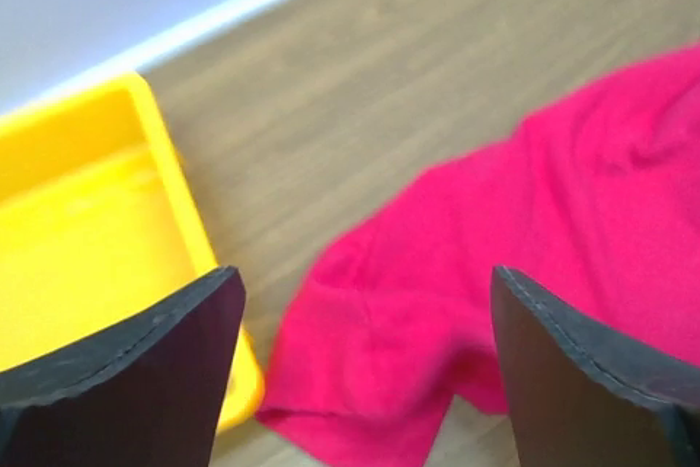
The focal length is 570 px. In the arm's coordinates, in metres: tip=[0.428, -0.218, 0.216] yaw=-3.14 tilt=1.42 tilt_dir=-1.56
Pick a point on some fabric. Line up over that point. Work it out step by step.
Fabric: at (673, 200)
Spot straight below the gripper: (403, 420)
Error right in the picture ≈ 0.178 m
Error up in the picture ≈ 0.132 m
Picture right, in the arm's axes = (cos(yaw), sin(yaw)) = (cos(-3.14), sin(-3.14)) = (-1.000, -0.002)
Picture up, in the arm's axes = (-sin(yaw), cos(yaw)) = (0.002, -1.000)
Move = error right * picture right + error up * picture up = 0.178 * (-1.000, -0.002) + 0.132 * (0.002, -1.000) = (-0.178, -0.132) m
Goal = tip + move = (0.428, -0.218) + (-0.178, -0.132) = (0.250, -0.350) m
Length of the move = sqrt((-0.178)^2 + (-0.132)^2) = 0.222 m
Lined up before the move (within 0.02 m)? 0.222 >= 0.02, so no
